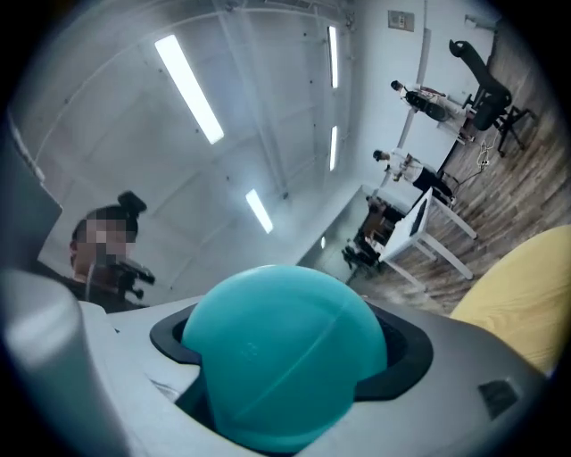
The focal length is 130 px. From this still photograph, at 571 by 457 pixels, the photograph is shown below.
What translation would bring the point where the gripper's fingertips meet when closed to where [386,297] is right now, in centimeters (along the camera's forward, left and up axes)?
(207.6, -211.8, -136.7)

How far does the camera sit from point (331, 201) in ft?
16.264

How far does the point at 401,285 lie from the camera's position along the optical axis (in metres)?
1.961

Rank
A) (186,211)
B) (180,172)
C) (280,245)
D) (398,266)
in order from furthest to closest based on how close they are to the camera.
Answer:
(280,245) > (186,211) > (180,172) > (398,266)

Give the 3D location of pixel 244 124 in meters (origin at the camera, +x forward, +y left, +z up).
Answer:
(2.227, 0.779, 2.052)

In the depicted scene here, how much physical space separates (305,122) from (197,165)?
286.6cm

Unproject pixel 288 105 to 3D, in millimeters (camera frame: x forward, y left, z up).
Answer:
(2427, -116, 2767)

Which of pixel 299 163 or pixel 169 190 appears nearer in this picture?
pixel 169 190

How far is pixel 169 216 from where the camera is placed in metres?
2.379

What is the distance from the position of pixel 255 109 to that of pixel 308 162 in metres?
2.451

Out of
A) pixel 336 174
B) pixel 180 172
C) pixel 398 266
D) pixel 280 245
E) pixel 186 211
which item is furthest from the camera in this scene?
pixel 336 174

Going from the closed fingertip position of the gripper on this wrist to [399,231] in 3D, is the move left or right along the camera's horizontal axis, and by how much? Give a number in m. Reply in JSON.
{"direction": "right", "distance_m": 1.558}

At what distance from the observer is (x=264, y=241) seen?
4739 mm

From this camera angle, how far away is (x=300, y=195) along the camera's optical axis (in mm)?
4738

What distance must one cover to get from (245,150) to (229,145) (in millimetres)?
388

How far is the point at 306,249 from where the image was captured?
14.289 feet

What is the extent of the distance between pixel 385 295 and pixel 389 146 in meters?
4.348

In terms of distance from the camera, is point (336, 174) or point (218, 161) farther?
point (336, 174)

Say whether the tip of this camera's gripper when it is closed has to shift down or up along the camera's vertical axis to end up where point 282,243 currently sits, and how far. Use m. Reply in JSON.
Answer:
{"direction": "down", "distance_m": 0.456}

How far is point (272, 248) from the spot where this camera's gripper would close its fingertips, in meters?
4.485

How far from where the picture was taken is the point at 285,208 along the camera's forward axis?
4.732 m

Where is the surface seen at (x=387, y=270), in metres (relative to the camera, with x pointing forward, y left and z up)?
(3.131, -2.906, -1.166)

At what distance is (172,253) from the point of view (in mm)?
2825

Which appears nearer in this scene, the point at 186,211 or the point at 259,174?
the point at 186,211

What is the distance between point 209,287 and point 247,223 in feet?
8.913

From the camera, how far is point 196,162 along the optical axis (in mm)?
2174

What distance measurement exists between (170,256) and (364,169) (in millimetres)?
7043
